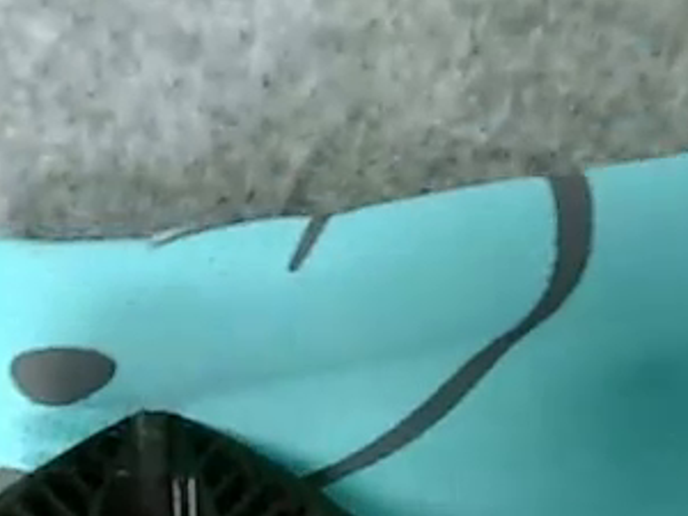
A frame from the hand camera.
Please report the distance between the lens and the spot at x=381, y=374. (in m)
Roughly 0.119 meters
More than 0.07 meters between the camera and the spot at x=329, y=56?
Yep
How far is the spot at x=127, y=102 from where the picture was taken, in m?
Roughly 0.108 meters
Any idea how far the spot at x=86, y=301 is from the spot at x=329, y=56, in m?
Roughly 0.037 meters
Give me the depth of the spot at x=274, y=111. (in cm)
Roughly 11.1 centimeters
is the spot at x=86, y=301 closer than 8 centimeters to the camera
Nope
